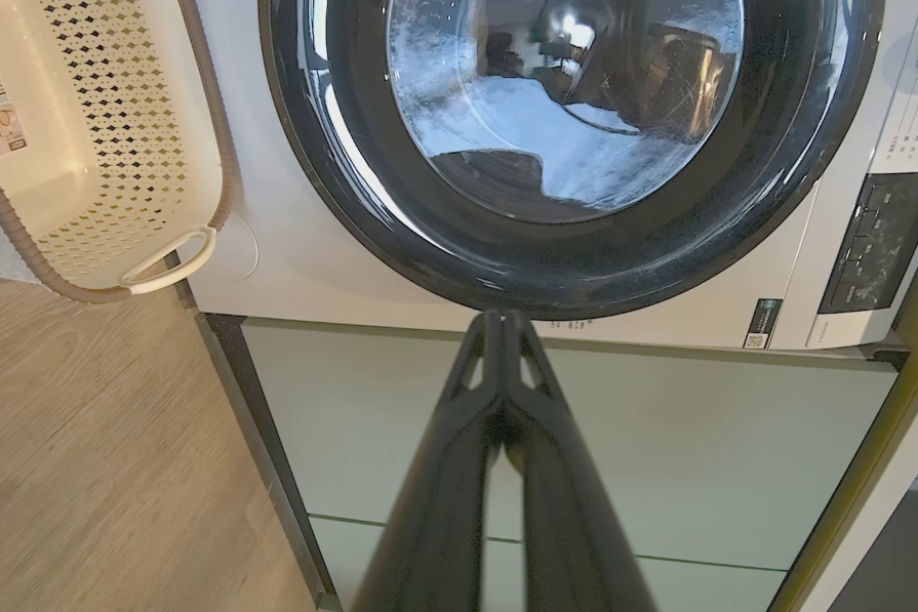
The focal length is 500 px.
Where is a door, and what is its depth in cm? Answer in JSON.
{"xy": [566, 263], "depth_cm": 48.6}
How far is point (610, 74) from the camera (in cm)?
44.0
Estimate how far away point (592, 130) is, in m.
0.463
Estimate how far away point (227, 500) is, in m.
0.764
